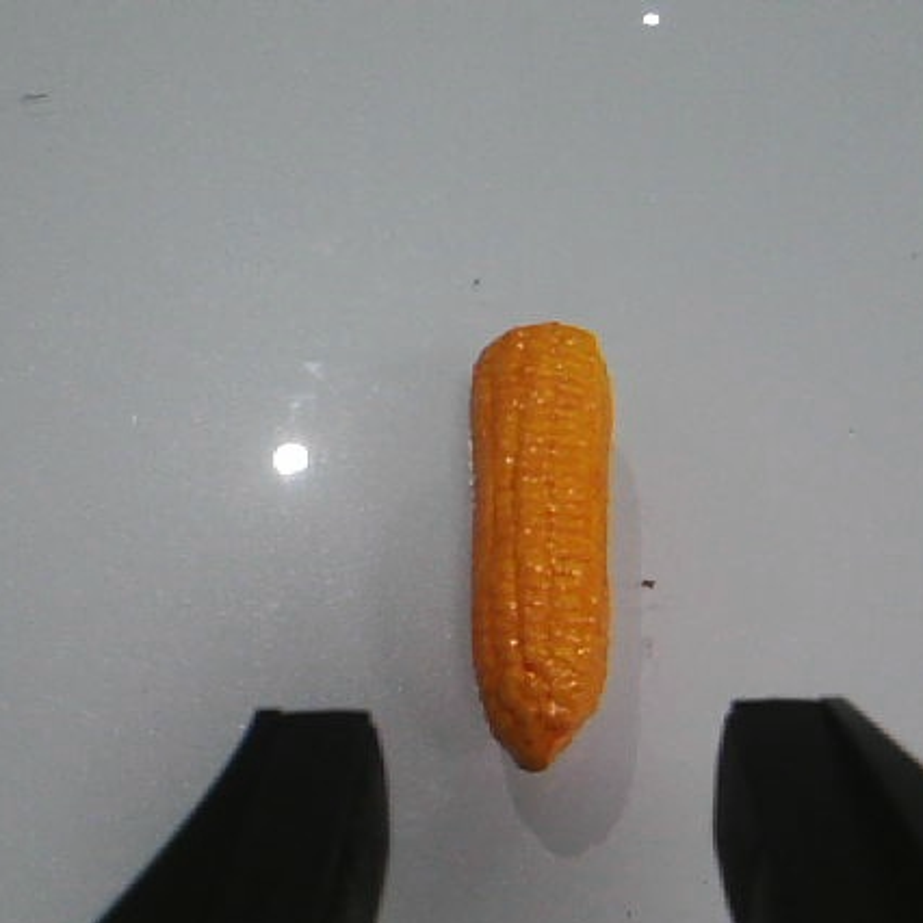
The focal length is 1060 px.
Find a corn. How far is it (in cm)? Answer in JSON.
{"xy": [540, 399], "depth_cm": 31.0}
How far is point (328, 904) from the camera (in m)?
0.08
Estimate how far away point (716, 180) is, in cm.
41.7
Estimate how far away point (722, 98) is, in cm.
44.0
